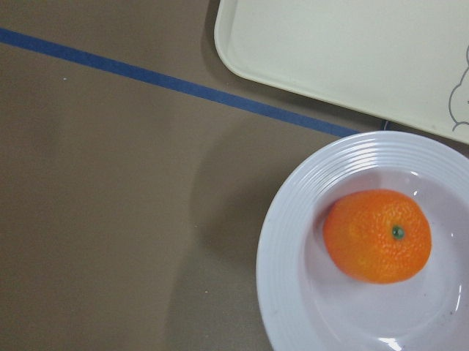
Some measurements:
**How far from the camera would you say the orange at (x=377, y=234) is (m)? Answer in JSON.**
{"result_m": 0.240}

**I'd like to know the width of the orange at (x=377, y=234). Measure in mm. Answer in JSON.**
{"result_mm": 76}

